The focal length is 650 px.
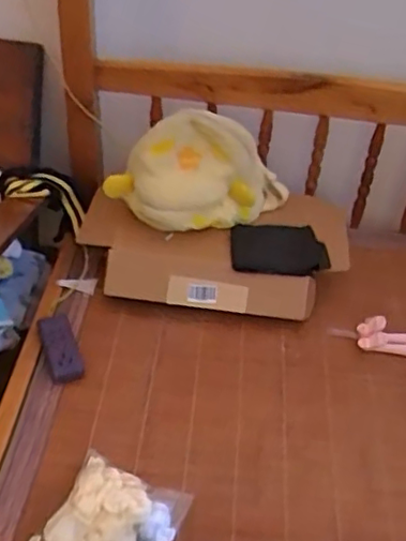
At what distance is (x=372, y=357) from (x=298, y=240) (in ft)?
0.826

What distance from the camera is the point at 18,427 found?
977 mm

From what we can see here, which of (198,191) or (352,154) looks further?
(352,154)

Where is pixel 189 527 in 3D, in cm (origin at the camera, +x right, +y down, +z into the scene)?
(-1.8, 34.2, 84.7)

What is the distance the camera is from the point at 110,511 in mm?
807

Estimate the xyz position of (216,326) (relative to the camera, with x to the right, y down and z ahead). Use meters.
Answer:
(0.025, 0.098, 1.131)

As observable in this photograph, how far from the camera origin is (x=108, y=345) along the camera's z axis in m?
1.080

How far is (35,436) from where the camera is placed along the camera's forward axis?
957 millimetres

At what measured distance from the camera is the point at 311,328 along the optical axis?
1.133 meters

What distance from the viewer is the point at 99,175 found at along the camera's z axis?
1277mm

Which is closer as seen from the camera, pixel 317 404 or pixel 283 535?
pixel 283 535

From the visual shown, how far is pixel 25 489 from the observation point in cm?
92.0

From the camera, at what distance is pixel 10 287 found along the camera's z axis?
50.11 inches

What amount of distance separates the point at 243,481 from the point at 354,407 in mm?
228

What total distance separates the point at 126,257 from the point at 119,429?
0.347 meters

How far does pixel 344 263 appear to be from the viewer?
1152 millimetres

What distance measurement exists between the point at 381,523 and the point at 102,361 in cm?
49.3

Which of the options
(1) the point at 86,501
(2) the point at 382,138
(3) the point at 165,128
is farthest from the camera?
(2) the point at 382,138

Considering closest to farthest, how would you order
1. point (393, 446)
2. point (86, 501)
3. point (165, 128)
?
point (86, 501), point (393, 446), point (165, 128)

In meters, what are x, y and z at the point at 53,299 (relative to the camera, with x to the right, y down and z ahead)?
(-0.274, 0.054, 1.197)

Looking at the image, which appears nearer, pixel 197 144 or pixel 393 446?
pixel 393 446

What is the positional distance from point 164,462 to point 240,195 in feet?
1.675

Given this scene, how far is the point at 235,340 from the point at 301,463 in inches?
10.12
